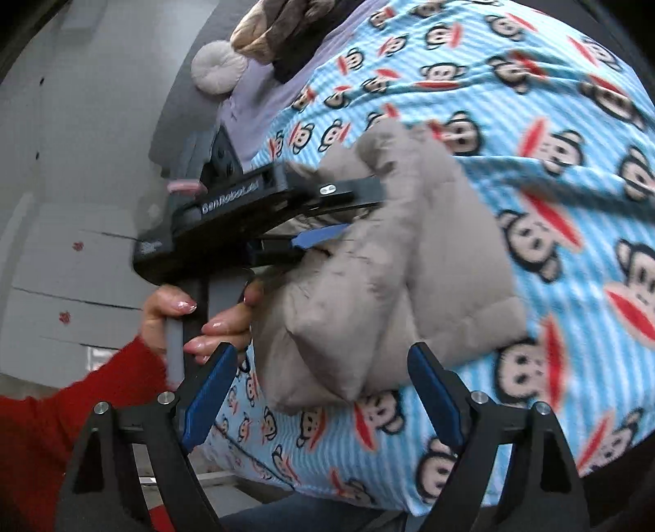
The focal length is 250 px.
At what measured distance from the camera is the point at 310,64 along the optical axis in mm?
521

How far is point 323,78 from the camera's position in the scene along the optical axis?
438 millimetres

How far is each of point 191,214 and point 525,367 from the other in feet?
0.845

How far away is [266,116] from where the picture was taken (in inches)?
26.34

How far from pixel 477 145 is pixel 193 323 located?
1.010ft

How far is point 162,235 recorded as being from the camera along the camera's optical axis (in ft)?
0.409

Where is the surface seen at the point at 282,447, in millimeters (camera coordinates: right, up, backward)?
(-65, -282, -352)

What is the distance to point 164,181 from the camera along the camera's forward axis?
1.922 m

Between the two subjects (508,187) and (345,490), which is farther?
(345,490)

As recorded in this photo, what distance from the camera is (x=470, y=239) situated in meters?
0.173

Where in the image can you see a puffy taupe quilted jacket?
(381,262)

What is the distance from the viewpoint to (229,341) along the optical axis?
0.509ft

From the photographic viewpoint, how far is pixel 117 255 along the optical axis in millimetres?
1854

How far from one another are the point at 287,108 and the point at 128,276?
2.225m

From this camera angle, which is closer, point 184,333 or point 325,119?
point 184,333

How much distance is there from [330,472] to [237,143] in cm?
107.8

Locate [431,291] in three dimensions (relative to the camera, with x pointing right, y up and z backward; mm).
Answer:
(86, -9, -185)

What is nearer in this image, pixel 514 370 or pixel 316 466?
pixel 514 370
